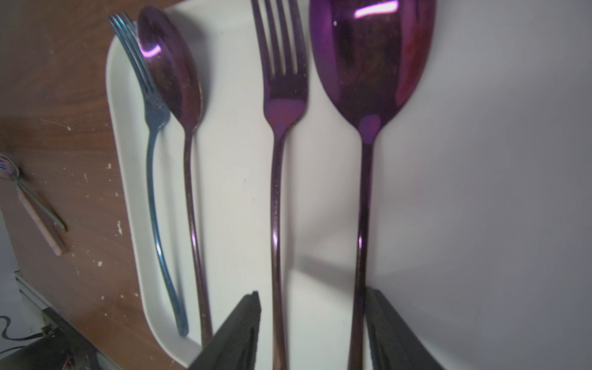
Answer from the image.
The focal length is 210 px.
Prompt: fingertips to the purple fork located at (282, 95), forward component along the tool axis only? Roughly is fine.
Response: 4 centimeters from the fingertips.

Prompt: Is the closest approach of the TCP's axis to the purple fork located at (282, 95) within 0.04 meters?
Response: nope

